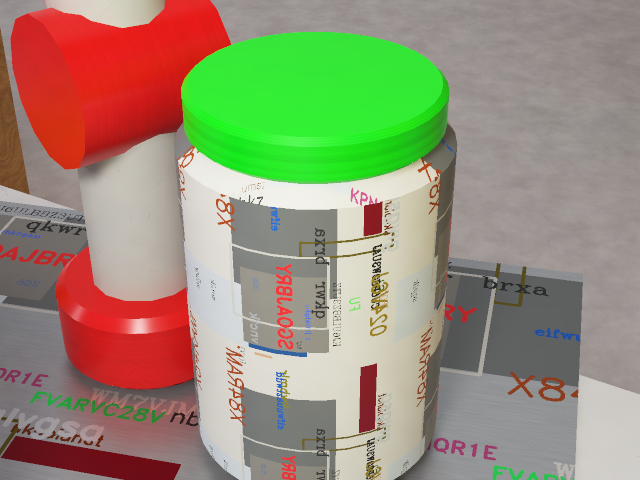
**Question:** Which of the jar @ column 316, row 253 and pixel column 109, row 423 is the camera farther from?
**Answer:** pixel column 109, row 423

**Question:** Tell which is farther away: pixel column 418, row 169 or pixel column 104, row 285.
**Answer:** pixel column 104, row 285

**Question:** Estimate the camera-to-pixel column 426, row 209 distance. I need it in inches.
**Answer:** 12.3

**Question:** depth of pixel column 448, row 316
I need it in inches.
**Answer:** 17.9

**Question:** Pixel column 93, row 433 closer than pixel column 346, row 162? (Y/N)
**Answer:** N

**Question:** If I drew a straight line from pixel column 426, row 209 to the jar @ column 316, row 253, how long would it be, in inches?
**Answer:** 1.4

